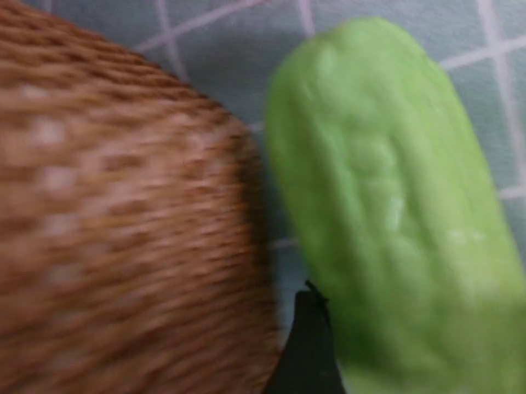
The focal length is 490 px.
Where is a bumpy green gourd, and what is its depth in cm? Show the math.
Location: (386, 208)
Opposite edges: (302, 255), (496, 191)
Size in the image = sqrt((496 - 302)**2 + (255 - 191)**2) = 204 px
Physical size ~ 4.8 cm
Distance from the camera = focal length * physical size / size in the image = 490 * 4.8 / 204 = 11.5 cm
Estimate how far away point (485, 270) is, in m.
0.105
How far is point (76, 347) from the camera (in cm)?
8.2
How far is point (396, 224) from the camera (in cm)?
10.5
